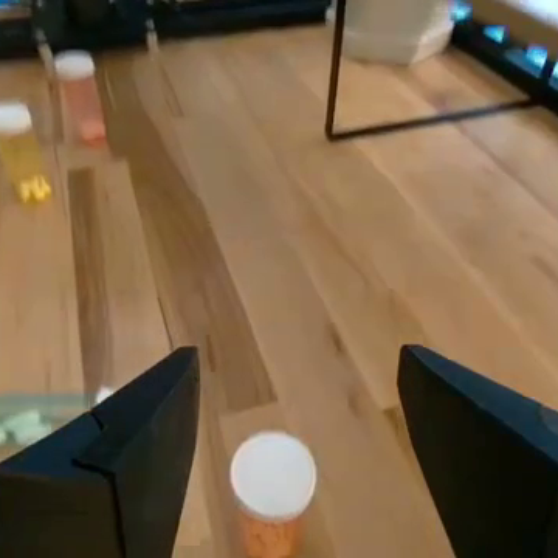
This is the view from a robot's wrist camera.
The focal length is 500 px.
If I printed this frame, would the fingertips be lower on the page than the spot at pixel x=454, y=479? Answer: no
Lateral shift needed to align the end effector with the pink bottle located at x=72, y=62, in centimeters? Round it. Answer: left by 15cm
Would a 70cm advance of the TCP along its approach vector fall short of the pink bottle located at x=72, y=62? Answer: no
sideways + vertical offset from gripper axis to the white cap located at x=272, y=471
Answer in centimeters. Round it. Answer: left by 1cm, down by 5cm
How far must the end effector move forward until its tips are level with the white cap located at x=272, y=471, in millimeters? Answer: 25mm
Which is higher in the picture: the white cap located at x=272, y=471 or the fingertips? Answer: the fingertips
